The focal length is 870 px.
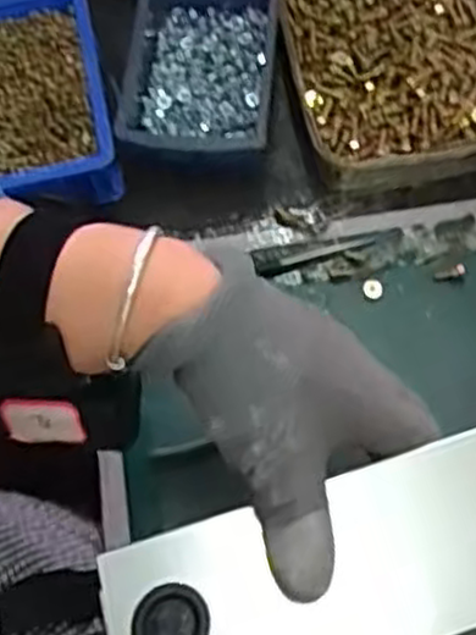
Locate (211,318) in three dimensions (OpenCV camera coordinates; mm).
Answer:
(-9, -1, 336)

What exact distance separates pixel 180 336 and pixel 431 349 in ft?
0.759

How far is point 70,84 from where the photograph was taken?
556 mm

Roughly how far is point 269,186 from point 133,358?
25.3 centimetres

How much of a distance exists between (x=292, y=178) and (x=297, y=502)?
10.61 inches

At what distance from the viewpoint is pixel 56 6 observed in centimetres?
57.2

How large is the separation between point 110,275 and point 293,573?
0.137 meters

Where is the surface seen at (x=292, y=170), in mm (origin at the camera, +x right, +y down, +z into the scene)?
(36, -98, 569)

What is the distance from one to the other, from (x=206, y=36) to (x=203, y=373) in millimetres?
334

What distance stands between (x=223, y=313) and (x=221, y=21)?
1.094 ft

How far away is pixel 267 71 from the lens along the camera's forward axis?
0.583 m

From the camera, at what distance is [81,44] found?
0.573m

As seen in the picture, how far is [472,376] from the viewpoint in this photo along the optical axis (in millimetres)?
519

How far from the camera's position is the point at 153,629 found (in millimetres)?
366

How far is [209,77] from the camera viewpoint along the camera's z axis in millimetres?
591

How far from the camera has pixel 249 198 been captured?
1.883ft

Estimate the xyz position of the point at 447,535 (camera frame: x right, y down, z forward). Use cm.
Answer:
(8.8, 8.9, 37.4)

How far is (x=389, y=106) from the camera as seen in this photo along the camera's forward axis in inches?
21.46
